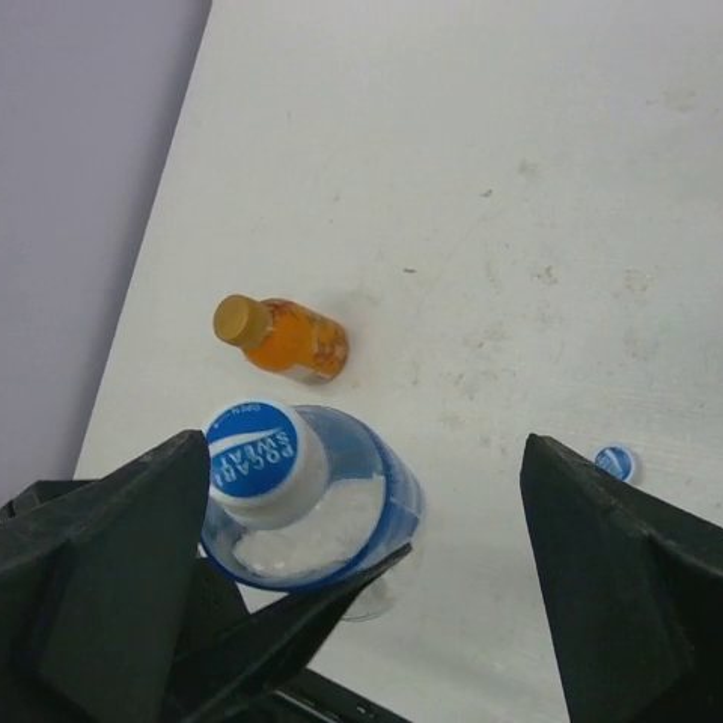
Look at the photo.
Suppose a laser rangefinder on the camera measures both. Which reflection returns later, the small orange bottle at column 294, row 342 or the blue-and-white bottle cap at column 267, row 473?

the small orange bottle

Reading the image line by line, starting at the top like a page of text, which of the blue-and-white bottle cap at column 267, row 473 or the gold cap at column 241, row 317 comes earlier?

the gold cap

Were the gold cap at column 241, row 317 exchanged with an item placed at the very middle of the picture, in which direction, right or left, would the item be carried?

left

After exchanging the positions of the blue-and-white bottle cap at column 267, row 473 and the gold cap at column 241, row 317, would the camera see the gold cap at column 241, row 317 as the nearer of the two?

yes

